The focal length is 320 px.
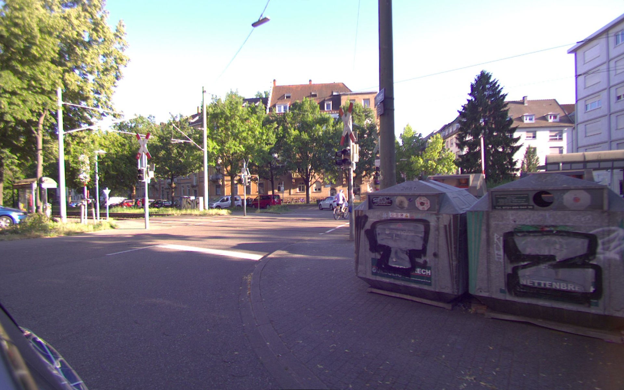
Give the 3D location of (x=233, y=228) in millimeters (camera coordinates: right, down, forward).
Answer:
(-3586, 1649, 15884)

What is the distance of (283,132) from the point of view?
47.7 meters

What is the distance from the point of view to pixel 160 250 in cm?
908

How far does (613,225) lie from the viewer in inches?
117

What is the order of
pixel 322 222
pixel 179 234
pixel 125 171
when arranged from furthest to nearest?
pixel 125 171 > pixel 322 222 > pixel 179 234

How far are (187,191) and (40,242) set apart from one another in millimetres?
59928

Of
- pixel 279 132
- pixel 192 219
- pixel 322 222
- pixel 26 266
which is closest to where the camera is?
pixel 26 266

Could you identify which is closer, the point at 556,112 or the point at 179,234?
the point at 179,234

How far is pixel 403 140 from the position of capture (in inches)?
3058

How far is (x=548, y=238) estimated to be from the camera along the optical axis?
329cm

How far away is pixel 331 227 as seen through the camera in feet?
51.6

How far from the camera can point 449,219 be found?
3.88 meters

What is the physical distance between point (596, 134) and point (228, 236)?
45770 millimetres

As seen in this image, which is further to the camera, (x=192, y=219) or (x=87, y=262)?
(x=192, y=219)

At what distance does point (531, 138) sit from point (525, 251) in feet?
212

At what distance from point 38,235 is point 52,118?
10510mm

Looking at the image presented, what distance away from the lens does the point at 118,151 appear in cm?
3961

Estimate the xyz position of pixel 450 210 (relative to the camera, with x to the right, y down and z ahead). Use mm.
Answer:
(1747, 200, 3936)

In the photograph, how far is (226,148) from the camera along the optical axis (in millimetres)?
30162

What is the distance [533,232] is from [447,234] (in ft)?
2.80

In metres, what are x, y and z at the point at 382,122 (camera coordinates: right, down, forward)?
(1.40, -1.30, 6.06)

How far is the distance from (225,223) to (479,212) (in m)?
17.1
